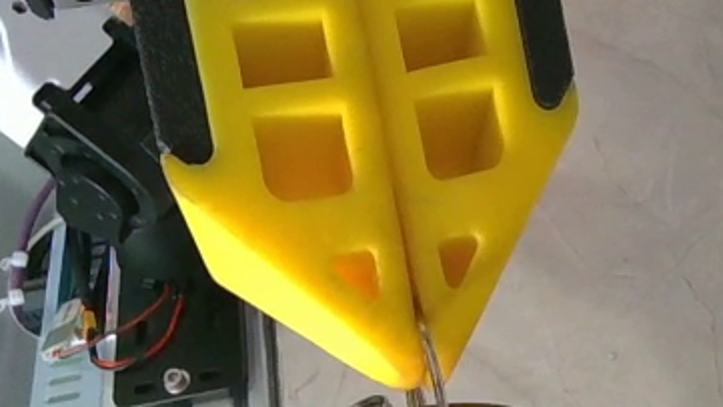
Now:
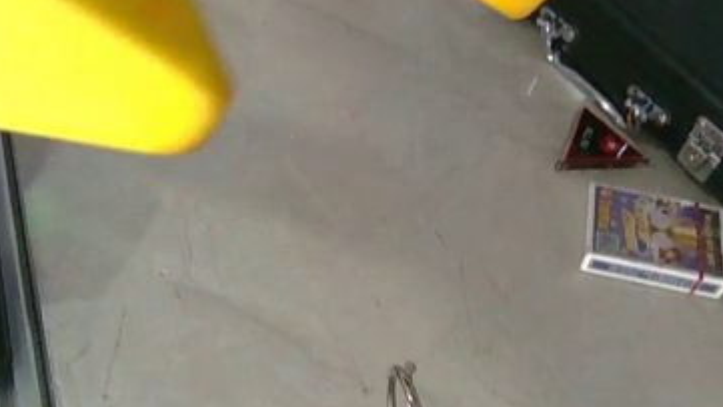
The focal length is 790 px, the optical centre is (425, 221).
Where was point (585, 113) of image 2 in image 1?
out of view
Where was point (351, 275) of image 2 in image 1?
[587, 321]
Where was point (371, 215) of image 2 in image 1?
[612, 255]
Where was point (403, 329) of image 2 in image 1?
[642, 388]
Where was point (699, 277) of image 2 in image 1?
out of view
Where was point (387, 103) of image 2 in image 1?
[636, 129]
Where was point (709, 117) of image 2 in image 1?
out of view
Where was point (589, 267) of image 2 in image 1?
out of view
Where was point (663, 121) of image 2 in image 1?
out of view
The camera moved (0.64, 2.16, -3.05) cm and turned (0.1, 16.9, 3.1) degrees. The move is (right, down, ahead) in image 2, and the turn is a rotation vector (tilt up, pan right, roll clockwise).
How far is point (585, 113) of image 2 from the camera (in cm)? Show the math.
In image 1: out of view, so can't triangulate
Estimated depth ≈ 56.1 cm
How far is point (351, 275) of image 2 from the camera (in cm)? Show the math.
In image 1: (587, 321)
Lens distortion: small
Corrected for the turn = (587, 321) rotated by (-0.1, -16.9, -3.1) degrees = (357, 318)
Disparity in y = 318 − 275 = 43 px
Pixels from centre = 318 − 221 = 97 px
Depth = (focal length × move down − pixels from centre × move ahead) ÷ disparity = (790 × 2.16 − 97 × (-3.05)) ÷ 43 = (1706.4 − (-295.85)) ÷ 43 = 2002.25 ÷ 43 = 46.6 cm
